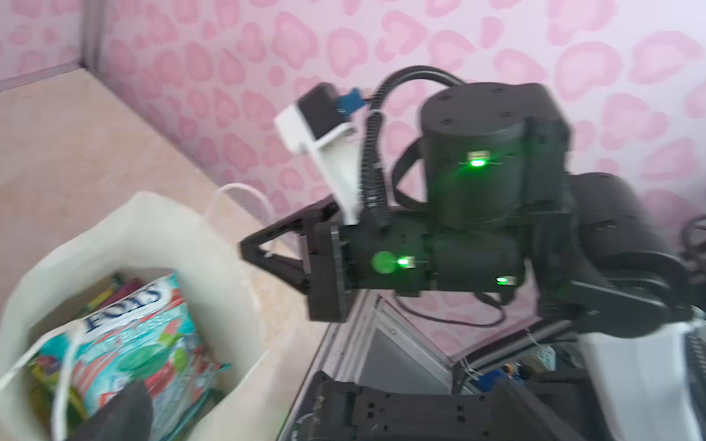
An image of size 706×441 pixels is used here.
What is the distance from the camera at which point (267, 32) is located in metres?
0.582

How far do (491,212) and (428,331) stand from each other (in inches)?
26.25

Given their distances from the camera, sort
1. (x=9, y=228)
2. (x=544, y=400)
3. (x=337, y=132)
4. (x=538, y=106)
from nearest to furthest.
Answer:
(x=538, y=106)
(x=337, y=132)
(x=544, y=400)
(x=9, y=228)

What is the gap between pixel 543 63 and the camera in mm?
495

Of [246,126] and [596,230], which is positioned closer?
[596,230]

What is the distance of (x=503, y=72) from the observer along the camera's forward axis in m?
0.513

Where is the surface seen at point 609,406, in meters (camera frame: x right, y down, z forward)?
(0.182, 0.123, 0.285)

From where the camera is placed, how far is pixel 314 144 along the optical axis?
0.241m

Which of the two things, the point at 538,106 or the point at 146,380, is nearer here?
the point at 538,106

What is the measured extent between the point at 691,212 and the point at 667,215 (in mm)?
25

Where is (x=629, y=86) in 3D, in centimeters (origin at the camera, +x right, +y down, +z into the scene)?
(34.9, -16.2, 48.1)

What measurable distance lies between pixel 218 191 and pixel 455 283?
0.584m

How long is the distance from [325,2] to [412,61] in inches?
6.28

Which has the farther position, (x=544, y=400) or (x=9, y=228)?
(x=9, y=228)

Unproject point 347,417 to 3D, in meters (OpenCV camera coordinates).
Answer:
(-0.010, 0.226, 0.456)

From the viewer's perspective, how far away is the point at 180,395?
335mm

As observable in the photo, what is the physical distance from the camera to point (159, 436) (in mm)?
313

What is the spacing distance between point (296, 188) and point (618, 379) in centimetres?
58.8

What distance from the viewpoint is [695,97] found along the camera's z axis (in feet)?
1.536

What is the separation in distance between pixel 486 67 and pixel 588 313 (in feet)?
1.328

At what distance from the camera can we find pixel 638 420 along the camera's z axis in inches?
11.08

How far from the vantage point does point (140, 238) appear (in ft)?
1.213

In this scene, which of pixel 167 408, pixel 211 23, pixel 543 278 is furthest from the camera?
pixel 211 23
